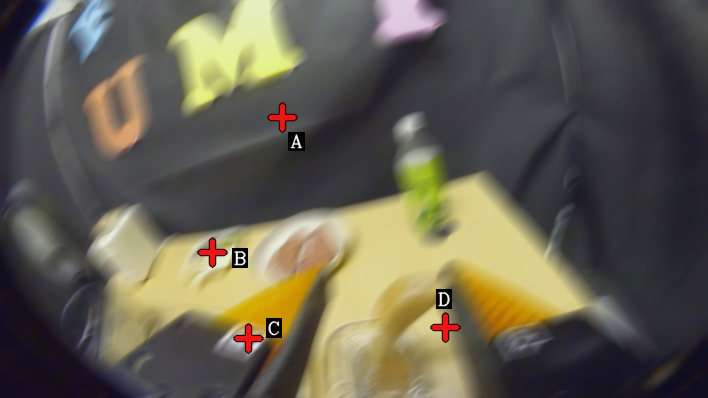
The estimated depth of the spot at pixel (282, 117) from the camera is 0.641 m.
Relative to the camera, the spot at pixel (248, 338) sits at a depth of 0.073 m.
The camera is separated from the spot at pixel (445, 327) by 0.282 m.
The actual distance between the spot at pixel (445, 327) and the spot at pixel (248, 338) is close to 0.287 m.
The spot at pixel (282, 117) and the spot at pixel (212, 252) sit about 0.427 m from each other.
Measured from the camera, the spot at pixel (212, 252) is 0.565 m away.
